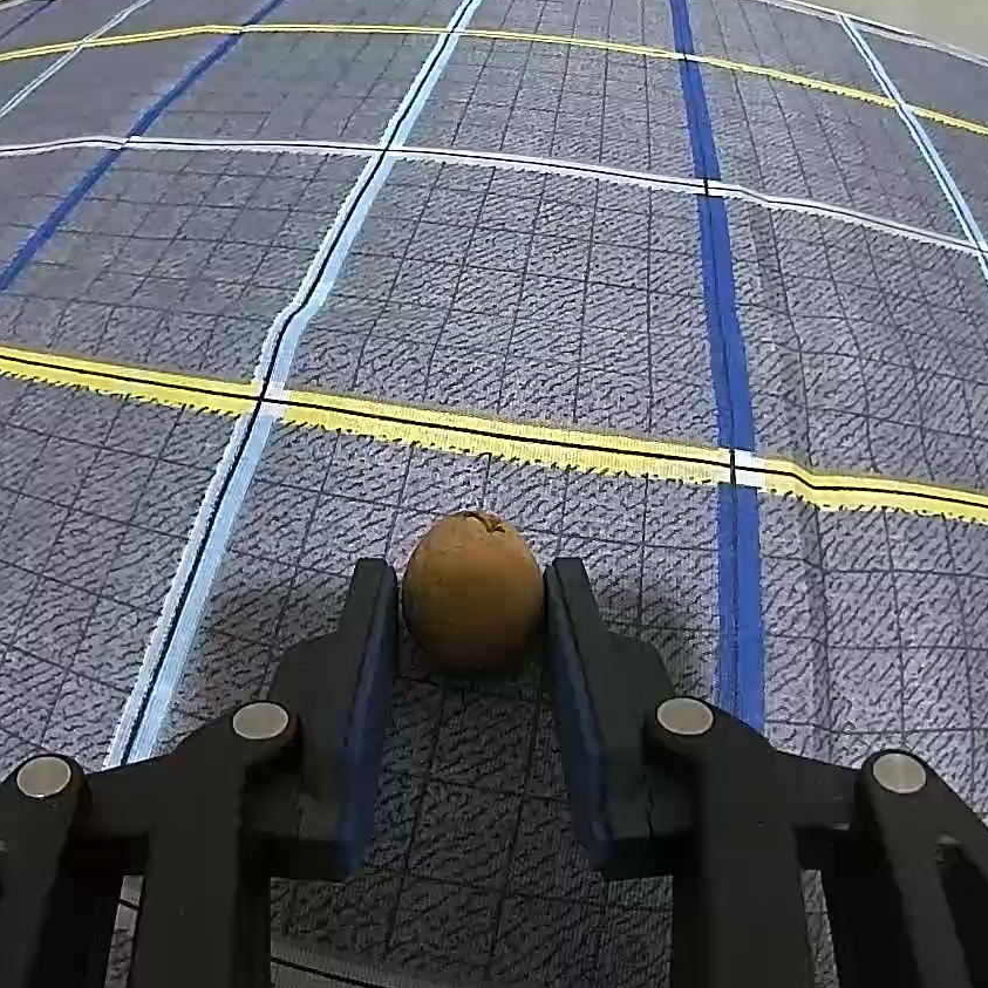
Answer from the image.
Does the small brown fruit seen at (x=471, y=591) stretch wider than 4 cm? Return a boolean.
false

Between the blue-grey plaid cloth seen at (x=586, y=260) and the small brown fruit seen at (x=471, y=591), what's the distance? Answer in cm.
The distance is about 10.8 cm.

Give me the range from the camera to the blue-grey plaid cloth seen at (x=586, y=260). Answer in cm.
It's 18.8 cm away.

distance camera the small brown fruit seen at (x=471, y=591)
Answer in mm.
Roughly 108 mm.

